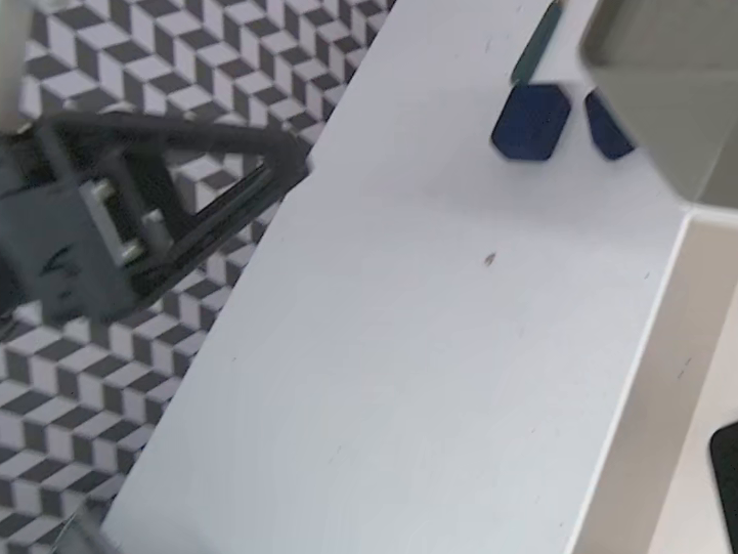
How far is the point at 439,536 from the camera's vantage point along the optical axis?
43.9cm

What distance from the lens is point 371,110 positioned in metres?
0.72

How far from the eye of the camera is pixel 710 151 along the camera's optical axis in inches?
7.32

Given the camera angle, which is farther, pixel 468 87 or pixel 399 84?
pixel 399 84

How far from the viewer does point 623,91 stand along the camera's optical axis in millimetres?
187

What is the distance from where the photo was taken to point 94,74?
0.71 m

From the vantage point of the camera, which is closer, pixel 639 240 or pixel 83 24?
pixel 639 240

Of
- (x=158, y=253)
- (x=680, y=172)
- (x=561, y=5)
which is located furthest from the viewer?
(x=561, y=5)

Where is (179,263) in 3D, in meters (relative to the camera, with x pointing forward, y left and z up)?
(0.295, 0.064, 0.004)

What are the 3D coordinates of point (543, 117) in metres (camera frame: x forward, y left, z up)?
(0.521, -0.134, 0.116)

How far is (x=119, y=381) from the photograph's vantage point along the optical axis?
76.2cm

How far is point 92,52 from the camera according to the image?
710mm

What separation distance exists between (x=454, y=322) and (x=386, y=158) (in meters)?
0.21

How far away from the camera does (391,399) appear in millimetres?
523

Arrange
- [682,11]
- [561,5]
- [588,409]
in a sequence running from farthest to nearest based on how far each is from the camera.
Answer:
1. [561,5]
2. [588,409]
3. [682,11]

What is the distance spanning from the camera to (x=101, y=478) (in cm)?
76.8

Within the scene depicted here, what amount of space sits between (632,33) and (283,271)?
52.8cm

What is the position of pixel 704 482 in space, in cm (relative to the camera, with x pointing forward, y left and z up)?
(25.7, -13.6, -8.1)

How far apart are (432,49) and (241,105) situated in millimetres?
206

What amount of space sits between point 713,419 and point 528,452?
0.17 metres

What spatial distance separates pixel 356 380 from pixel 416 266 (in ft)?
0.31

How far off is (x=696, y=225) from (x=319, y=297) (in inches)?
16.78

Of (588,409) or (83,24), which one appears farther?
(83,24)
